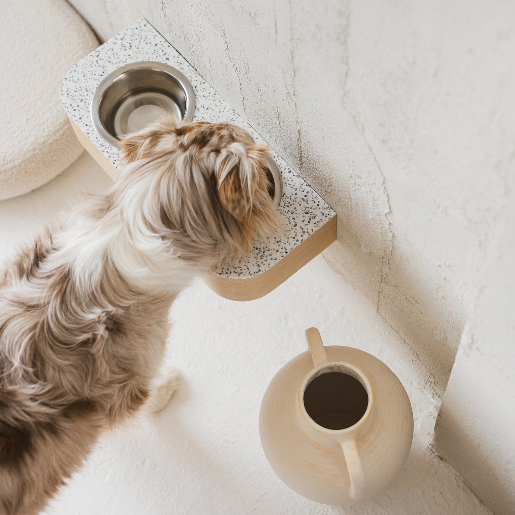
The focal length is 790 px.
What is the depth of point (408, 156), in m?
0.92
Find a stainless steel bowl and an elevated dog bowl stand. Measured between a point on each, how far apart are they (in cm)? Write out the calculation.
Stainless steel bowl: pixel (139, 99), depth ≈ 135.4 cm
Elevated dog bowl stand: pixel (213, 108), depth ≈ 127.3 cm
Difference across the image ≈ 13.5 cm
Depth difference = 135.4 - 127.3 = 8.1 cm
Total distance = √(difference across the image² + depth difference²) = √(13.5² + 8.1²) = 15.7 cm
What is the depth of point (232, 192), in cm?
102.7
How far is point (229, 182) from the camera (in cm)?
102.3
